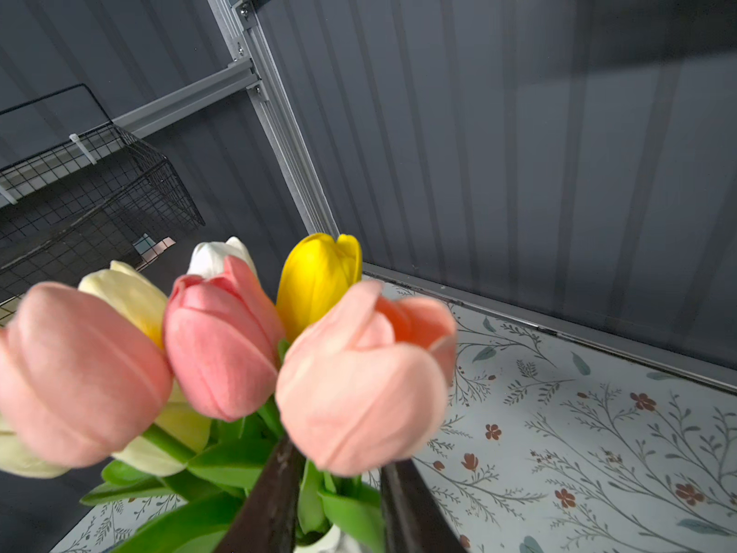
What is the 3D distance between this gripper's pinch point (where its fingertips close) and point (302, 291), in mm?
48

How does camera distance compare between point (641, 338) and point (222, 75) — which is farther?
point (222, 75)

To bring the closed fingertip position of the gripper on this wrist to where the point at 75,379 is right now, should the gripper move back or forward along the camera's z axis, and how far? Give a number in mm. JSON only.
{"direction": "back", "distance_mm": 29}

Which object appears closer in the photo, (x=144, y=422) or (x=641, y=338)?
(x=144, y=422)

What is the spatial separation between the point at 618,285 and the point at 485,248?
0.470 feet

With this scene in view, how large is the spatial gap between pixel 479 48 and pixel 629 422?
1.192 ft

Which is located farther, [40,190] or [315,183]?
[315,183]

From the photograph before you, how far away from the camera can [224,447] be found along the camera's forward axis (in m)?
0.111

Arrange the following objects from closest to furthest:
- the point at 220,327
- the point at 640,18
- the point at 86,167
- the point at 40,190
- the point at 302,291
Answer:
1. the point at 220,327
2. the point at 302,291
3. the point at 640,18
4. the point at 40,190
5. the point at 86,167

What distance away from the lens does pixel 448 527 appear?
6.3 centimetres

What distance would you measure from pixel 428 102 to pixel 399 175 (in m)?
0.105

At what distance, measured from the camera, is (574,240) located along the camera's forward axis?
36.3 cm

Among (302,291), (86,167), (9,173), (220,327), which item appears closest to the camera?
(220,327)

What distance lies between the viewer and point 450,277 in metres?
0.512

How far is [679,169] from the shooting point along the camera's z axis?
275mm

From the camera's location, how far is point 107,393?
2.79 inches

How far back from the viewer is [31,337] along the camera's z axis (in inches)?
2.50

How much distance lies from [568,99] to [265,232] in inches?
18.28

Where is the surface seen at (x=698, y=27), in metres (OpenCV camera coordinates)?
(0.213, -0.151, 0.219)

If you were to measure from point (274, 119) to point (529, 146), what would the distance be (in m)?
0.383

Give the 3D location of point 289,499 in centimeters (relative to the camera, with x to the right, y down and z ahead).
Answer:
(-2.0, 5.1, 7.5)

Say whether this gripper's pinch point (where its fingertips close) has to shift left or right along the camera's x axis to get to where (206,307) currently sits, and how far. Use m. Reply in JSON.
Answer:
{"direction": "left", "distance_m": 0.035}

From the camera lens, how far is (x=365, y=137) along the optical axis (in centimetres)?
43.8

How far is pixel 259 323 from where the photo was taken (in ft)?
0.295

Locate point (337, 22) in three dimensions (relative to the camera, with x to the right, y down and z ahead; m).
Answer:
(-0.038, -0.280, 0.358)

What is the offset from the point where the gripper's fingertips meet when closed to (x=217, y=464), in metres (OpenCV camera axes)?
(-0.046, 0.013, 0.011)

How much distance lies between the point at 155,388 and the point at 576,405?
398 mm
